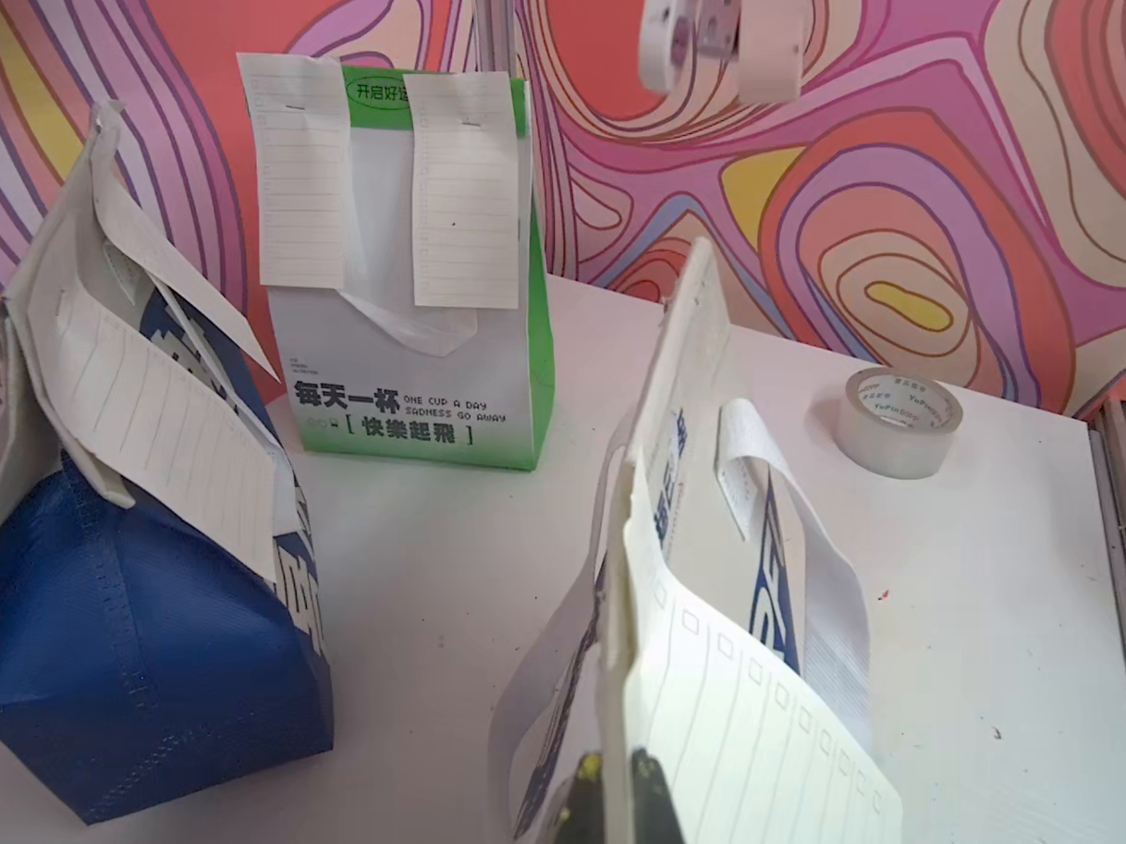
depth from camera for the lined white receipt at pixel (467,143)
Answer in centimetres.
41.5 cm.
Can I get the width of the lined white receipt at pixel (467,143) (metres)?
0.070 m.
